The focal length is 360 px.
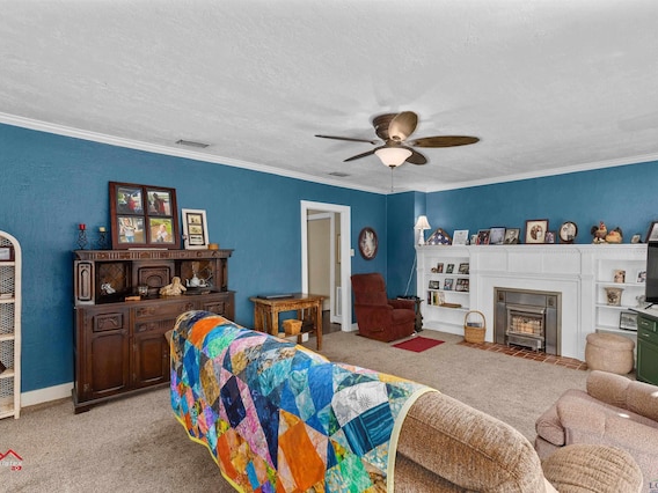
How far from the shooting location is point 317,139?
362 centimetres

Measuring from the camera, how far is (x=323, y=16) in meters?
1.72

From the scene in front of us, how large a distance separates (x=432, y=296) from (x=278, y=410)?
5318 millimetres

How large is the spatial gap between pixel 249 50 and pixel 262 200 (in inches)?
114

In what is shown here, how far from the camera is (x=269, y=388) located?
1.43 meters

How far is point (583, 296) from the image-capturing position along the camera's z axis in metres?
4.59

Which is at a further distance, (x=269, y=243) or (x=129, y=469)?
(x=269, y=243)

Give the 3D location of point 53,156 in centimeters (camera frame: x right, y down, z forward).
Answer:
(-251, -82, 330)

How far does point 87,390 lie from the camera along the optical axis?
3.07 m

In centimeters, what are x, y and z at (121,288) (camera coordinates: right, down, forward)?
(-212, 43, 368)

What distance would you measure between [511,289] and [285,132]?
3.99m

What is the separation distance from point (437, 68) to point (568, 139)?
2.27 metres

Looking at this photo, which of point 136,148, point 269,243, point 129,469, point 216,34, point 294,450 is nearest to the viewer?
point 294,450

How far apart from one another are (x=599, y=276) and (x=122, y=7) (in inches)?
216

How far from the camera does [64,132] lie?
3329mm

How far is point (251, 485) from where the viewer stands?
5.12 ft

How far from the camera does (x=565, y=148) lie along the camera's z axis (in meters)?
3.98

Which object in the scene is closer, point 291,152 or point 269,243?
point 291,152

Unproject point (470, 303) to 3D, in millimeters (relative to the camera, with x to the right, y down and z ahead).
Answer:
(2242, 905, 5657)

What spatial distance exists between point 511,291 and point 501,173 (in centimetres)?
174

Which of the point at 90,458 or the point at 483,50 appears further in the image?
the point at 90,458

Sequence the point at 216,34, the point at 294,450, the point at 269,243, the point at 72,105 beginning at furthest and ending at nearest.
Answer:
1. the point at 269,243
2. the point at 72,105
3. the point at 216,34
4. the point at 294,450

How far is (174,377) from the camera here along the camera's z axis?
2312 millimetres
